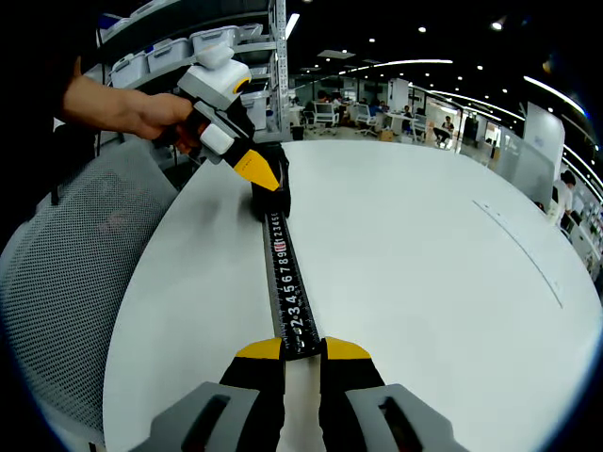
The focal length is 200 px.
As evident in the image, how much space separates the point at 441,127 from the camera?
12.186ft

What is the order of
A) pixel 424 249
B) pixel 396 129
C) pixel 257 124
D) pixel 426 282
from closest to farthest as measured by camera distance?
pixel 426 282, pixel 424 249, pixel 257 124, pixel 396 129

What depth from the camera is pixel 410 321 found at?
134 millimetres

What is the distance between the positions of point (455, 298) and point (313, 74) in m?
6.231

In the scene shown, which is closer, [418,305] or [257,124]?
[418,305]

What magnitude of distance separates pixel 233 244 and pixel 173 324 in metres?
0.105

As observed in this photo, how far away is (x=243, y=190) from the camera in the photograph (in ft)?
0.994

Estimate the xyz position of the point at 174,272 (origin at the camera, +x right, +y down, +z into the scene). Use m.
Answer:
(-0.135, 0.035, 0.174)

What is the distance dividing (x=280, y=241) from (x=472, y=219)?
1.013ft

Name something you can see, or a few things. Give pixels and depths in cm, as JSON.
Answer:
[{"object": "blade", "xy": [287, 292], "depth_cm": 14.3}]

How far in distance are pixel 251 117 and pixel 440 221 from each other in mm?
1166

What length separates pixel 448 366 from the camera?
3.91 inches

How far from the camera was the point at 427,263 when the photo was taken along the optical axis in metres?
0.180

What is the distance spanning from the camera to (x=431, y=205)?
0.875ft

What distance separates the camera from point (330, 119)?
13.246ft

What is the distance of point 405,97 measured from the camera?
13.404 ft

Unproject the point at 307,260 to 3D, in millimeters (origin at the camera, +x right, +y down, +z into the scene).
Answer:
(3, 20, 187)

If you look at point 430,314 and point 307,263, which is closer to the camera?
point 430,314
